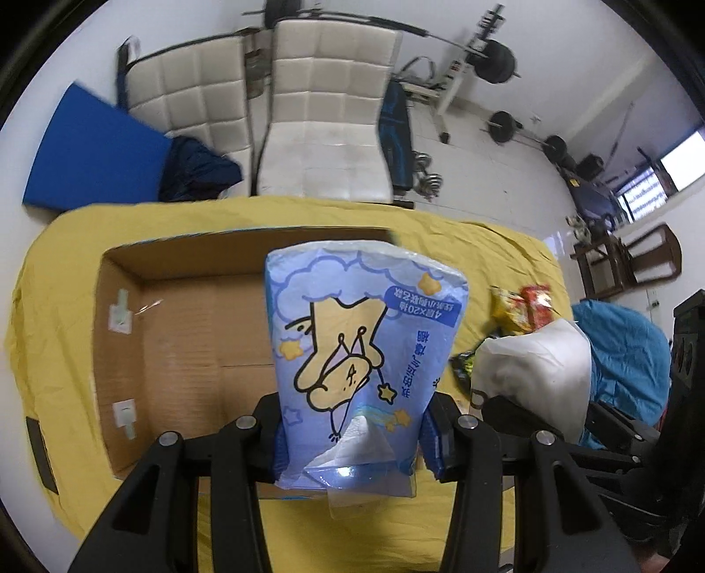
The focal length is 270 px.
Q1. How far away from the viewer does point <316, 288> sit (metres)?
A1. Around 0.073 metres.

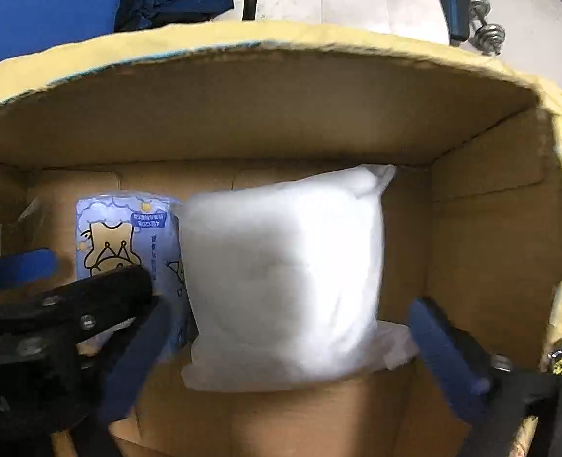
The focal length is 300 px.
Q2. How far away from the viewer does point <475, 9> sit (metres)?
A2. Around 0.756 metres.

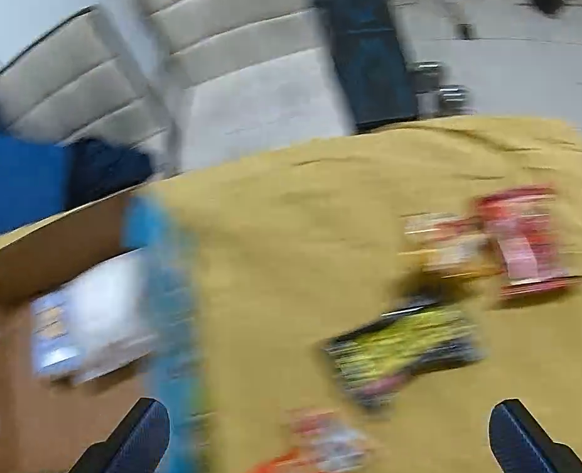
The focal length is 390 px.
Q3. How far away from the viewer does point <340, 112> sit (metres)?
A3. Around 0.834 metres.

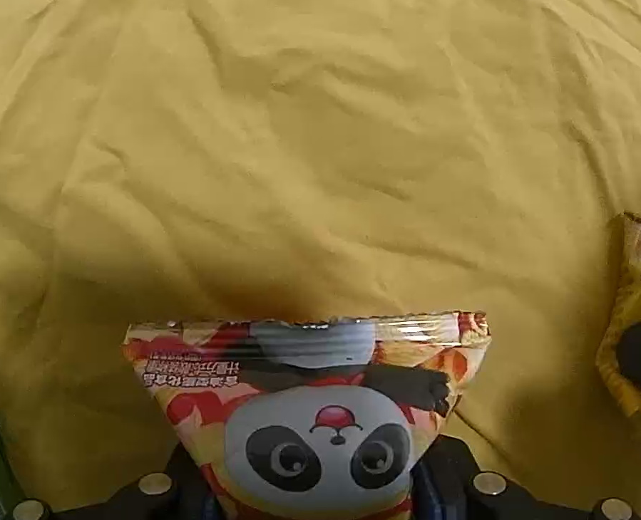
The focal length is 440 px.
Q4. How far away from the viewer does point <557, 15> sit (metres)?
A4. Around 0.117 metres.

